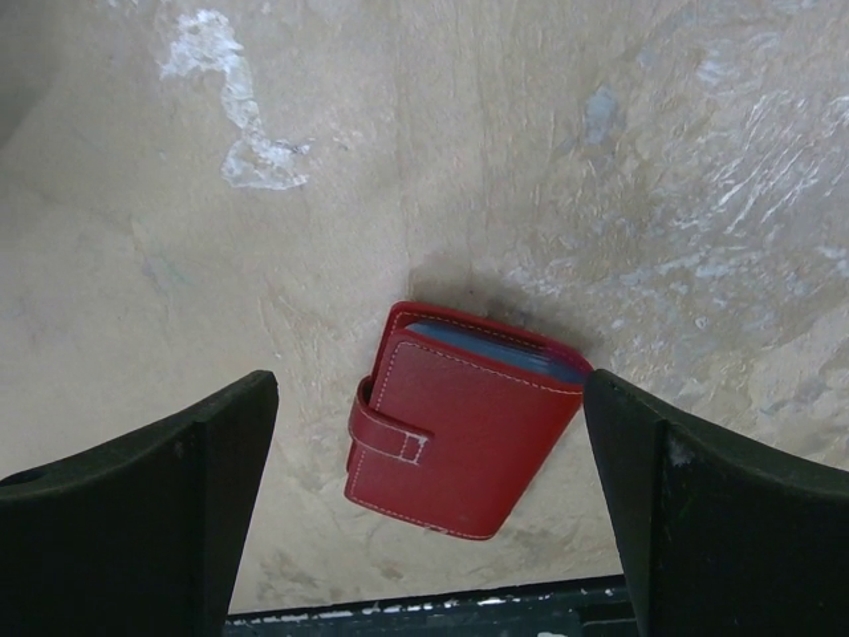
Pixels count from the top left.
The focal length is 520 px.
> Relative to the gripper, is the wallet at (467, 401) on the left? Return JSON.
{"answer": false}
